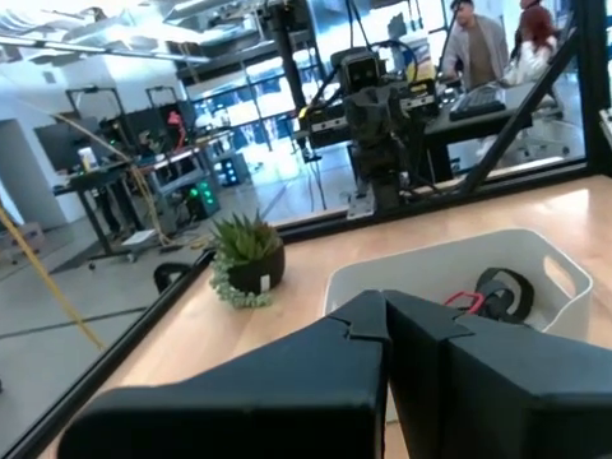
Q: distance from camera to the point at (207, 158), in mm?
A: around 4757 millimetres
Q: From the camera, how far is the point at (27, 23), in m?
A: around 4.329 metres
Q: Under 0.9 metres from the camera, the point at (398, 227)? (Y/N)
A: Y
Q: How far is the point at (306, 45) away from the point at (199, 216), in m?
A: around 3.658 metres
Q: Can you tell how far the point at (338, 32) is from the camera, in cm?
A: around 119.3 centimetres
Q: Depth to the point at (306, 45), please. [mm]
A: around 1315 millimetres
